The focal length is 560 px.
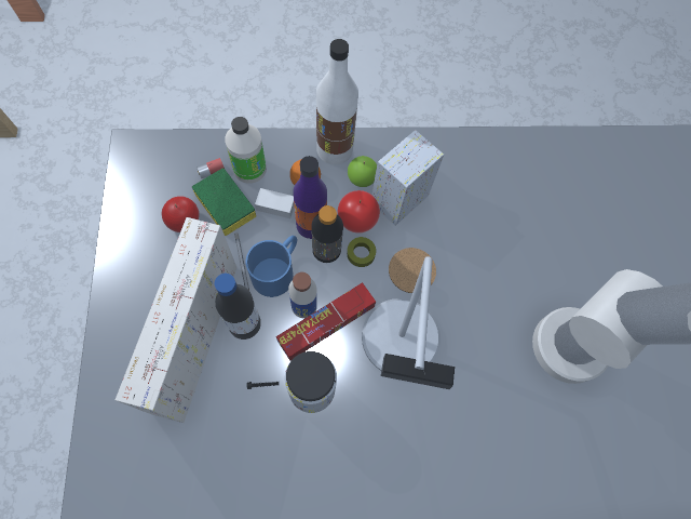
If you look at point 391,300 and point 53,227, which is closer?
point 391,300

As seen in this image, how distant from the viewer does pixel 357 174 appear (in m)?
1.103

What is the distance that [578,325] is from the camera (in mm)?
861

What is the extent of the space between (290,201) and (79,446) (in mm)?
567

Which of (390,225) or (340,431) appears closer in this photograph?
(340,431)

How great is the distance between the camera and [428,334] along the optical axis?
1.025 m

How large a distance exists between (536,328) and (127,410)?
0.746 m

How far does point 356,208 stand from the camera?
3.442ft

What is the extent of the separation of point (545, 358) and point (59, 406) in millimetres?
1480

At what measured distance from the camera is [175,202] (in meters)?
1.050

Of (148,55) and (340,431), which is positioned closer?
(340,431)

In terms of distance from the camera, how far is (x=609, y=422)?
1.000 m

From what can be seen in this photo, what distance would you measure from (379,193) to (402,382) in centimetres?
35.4

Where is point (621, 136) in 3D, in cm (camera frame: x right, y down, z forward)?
(59.8, -26.5, 122.1)

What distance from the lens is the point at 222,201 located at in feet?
3.566

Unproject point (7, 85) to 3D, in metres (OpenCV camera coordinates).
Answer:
(-1.304, -0.668, 2.171)

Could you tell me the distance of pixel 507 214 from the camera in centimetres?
114.1

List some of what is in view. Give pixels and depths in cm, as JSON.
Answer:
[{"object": "coaster", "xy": [408, 268], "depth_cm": 108.5}, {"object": "bottle", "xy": [327, 235], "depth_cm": 97.5}]
